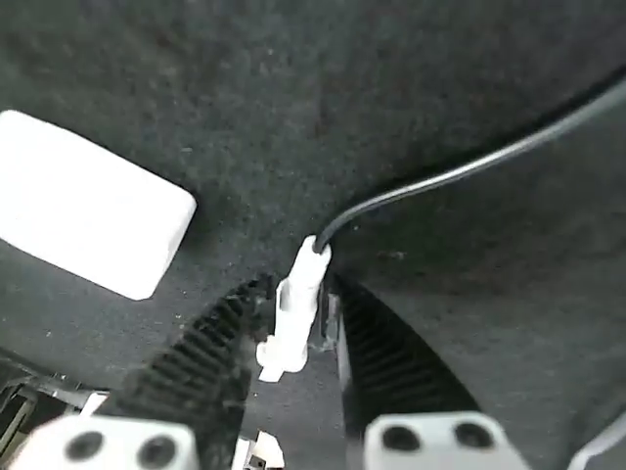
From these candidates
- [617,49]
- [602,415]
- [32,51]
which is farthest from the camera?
[602,415]

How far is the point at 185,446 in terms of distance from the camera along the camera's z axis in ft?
0.244

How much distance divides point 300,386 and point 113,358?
0.092 m

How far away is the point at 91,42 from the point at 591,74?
0.091 meters

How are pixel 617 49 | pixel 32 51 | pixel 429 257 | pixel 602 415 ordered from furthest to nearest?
pixel 602 415, pixel 429 257, pixel 32 51, pixel 617 49

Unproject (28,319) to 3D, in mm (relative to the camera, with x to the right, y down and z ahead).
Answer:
(-125, 41, 200)

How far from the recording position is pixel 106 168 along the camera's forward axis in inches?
4.44

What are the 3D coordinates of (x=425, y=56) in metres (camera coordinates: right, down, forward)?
(0.020, -0.029, 0.076)

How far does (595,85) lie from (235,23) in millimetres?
62

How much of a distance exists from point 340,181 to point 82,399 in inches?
9.47

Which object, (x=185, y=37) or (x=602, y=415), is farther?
(x=602, y=415)

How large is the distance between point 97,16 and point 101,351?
0.556 ft

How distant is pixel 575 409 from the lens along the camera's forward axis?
0.156 metres

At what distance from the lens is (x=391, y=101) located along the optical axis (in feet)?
0.274

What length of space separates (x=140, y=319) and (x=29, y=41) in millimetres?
115

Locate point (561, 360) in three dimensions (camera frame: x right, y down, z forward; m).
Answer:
(0.078, 0.040, 0.136)

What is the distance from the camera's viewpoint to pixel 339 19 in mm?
75

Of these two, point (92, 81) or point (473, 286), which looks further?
point (473, 286)

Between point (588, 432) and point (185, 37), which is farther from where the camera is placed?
point (588, 432)

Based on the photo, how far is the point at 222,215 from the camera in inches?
4.70

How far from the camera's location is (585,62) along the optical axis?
0.236ft

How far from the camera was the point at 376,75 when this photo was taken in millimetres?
81

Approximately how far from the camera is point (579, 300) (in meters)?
0.114
